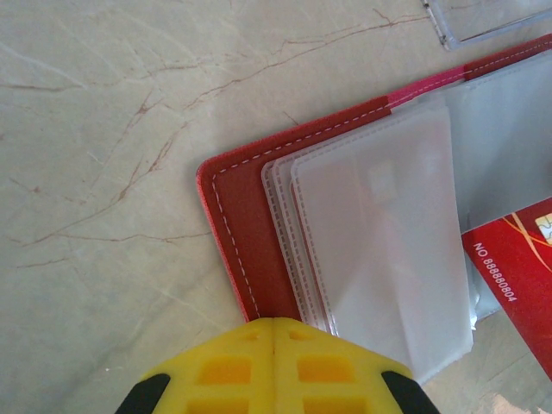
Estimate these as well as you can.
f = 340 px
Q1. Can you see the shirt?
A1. nope

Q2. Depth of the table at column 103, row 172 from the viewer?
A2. 6.9 centimeters

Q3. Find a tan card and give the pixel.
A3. not visible

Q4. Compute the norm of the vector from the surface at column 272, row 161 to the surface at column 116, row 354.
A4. 5.7 centimeters

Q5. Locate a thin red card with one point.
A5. column 517, row 275

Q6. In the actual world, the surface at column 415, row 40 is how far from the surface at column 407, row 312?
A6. 8.6 centimeters

